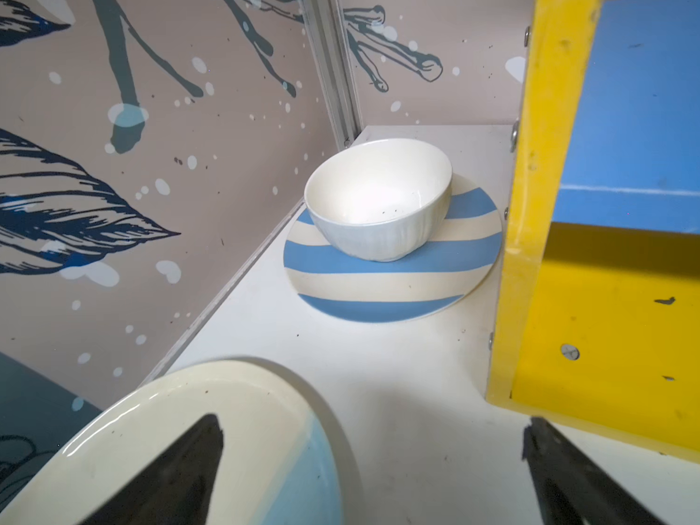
**The striped plate at column 394, row 288, left or right of the fingertips, and how much? Report lengths in m. Positive means right.**
0.015

**What is the projected distance from the fingertips to the white bowl at column 377, row 197 along the approach direction? Report lengths in m.**
0.233

**Compared with the jaws, is the cream plate at column 246, row 422 on the left or the right?**
left

**How far forward along the gripper's pointing direction does the striped plate at column 394, row 288 sit relative to the gripper's fingertips? Report lengths in m.**
0.153

